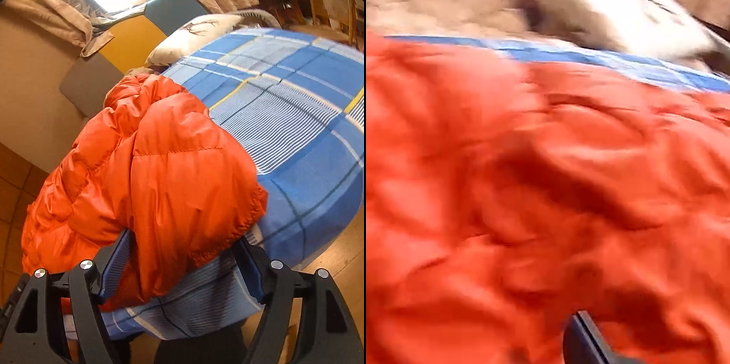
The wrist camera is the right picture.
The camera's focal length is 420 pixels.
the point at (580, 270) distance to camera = 14.9 centimeters
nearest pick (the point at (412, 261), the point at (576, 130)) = The point at (412, 261)
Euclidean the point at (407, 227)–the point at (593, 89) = 13.4 centimeters
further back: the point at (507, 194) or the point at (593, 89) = The point at (593, 89)
